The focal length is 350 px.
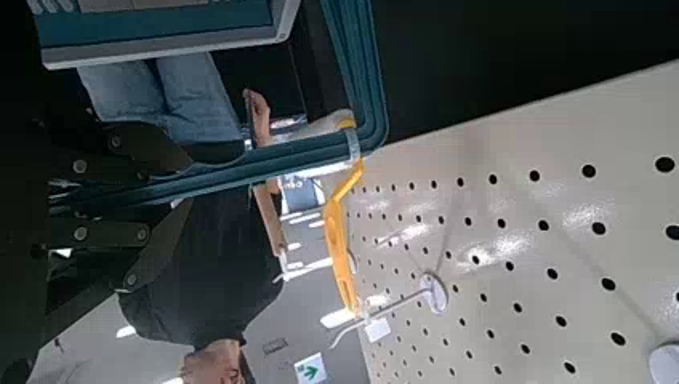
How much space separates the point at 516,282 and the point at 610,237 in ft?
0.227

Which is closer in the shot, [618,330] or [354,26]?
[354,26]

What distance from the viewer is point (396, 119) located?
1.089ft

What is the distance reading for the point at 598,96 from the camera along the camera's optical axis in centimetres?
15.5

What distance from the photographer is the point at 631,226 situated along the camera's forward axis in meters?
0.155

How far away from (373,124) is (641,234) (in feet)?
0.422

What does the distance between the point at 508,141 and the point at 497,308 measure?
0.387 ft

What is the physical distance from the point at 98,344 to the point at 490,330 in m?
4.369

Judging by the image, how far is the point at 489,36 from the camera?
22.3 cm

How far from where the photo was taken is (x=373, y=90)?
5.98 inches

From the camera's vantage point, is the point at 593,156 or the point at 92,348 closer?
the point at 593,156

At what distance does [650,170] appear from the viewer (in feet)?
0.474

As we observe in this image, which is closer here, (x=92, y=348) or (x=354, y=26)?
(x=354, y=26)

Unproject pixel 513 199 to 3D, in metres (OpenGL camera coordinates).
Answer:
(0.104, -0.002, -0.209)

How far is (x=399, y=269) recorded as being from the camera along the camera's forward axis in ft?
1.150

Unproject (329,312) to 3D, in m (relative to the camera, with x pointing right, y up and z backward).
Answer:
(-0.140, -1.298, -3.852)

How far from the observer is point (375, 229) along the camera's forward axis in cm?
37.7
